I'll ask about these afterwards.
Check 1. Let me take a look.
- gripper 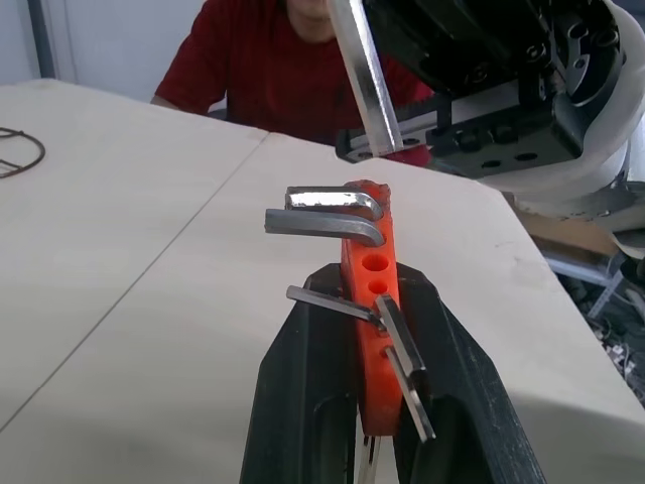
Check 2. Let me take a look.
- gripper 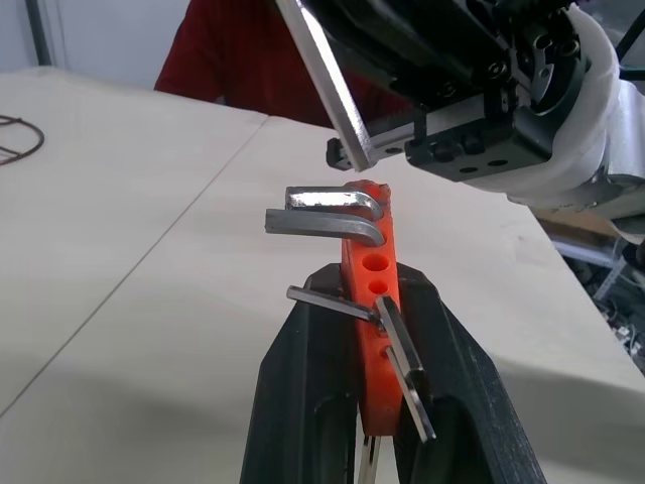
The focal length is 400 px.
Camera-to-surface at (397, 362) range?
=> 0.061 meters
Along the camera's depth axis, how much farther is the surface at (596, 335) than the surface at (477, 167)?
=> 0.206 meters
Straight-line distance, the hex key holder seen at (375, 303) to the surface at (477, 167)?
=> 0.075 meters
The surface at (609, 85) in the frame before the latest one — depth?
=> 0.113 meters
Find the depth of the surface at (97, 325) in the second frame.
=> 0.242 meters
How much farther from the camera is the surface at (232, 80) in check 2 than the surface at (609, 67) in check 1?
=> 0.692 meters
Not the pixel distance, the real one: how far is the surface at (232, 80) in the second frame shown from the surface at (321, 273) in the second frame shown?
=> 0.810 meters
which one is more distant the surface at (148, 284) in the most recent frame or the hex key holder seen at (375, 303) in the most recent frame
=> the surface at (148, 284) in the most recent frame
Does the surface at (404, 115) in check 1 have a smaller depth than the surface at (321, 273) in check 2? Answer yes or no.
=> no
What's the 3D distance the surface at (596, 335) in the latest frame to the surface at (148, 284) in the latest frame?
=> 0.357 meters
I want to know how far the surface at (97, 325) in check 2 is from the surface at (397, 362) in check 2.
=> 0.237 meters
